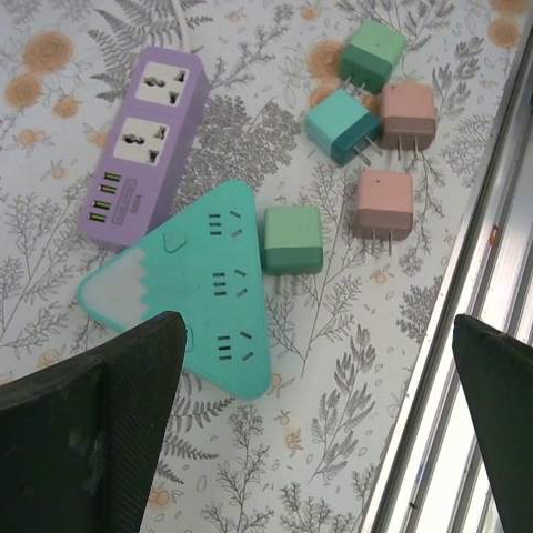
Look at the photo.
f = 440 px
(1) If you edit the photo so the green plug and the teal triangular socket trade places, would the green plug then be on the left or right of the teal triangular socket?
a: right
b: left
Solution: b: left
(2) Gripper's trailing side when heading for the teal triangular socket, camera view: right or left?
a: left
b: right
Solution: b: right
